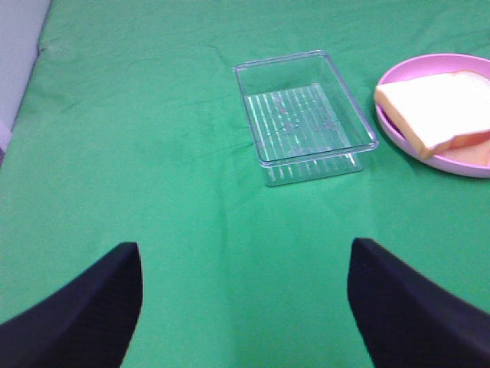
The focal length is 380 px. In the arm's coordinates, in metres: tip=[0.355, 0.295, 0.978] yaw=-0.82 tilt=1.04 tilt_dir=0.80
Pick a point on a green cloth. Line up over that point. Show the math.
Green cloth: at (132, 147)
Going straight down, the gripper lands: below the image
Error right in the image ≈ -0.162 m
Error up in the image ≈ 0.284 m
Image right, in the arm's axes = (cos(yaw), sin(yaw)) = (cos(-0.82), sin(-0.82)) = (0.682, -0.731)
Image up, in the arm's axes = (-sin(yaw), cos(yaw)) = (0.731, 0.682)
Move = error right × image right + error up × image up = -0.162 × (0.682, -0.731) + 0.284 × (0.731, 0.682) = (0.097, 0.312) m
New position = tip + move = (0.355, 0.295) + (0.097, 0.312) = (0.452, 0.607) m
Distance to move = √(0.097² + 0.312²) = 0.327 m
Already lined up (within 0.02 m)? 0.327 ≥ 0.02, so no
